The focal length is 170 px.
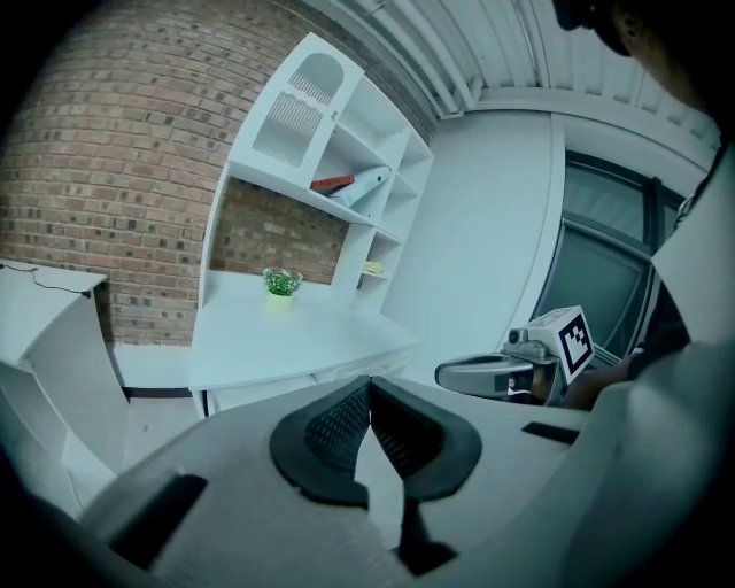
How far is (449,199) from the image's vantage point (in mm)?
1219

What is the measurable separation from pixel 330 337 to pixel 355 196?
63.3 centimetres

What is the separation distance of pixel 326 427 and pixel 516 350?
0.781 feet

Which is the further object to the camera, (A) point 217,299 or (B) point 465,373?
(A) point 217,299

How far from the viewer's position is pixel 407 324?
1380 mm

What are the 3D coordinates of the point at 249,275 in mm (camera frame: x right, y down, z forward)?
(-606, -82, 787)

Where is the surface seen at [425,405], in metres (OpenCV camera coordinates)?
(0.024, 0.049, 0.064)

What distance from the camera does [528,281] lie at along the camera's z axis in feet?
2.767

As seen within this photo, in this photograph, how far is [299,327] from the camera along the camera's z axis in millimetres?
652

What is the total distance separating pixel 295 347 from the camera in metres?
0.528

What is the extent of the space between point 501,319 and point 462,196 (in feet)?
3.095

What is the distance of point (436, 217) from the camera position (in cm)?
128.3

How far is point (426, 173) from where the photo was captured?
40.24 inches

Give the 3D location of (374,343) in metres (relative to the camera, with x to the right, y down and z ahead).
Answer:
(0.029, 0.235, 0.750)

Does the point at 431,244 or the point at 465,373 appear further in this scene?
the point at 431,244

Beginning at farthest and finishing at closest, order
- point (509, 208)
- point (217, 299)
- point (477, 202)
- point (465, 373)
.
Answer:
1. point (477, 202)
2. point (509, 208)
3. point (217, 299)
4. point (465, 373)

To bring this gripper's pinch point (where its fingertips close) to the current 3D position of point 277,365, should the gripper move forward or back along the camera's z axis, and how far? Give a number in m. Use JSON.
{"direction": "forward", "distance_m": 0.311}

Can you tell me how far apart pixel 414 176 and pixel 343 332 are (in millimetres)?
1125

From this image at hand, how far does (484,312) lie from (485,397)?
107.9 centimetres

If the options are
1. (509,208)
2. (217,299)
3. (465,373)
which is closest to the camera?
(465,373)

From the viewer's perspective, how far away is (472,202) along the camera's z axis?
110.0 cm

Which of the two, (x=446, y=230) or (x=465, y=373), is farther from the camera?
(x=446, y=230)

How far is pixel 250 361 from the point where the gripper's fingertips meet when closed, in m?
0.450

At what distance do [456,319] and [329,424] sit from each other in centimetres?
125.5

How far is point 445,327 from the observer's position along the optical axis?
118.2cm

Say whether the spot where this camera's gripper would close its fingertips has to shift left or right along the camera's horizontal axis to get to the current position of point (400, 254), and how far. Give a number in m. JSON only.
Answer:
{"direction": "right", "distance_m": 0.203}

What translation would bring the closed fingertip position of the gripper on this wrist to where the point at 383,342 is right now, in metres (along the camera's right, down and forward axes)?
(0.059, 0.188, 0.676)
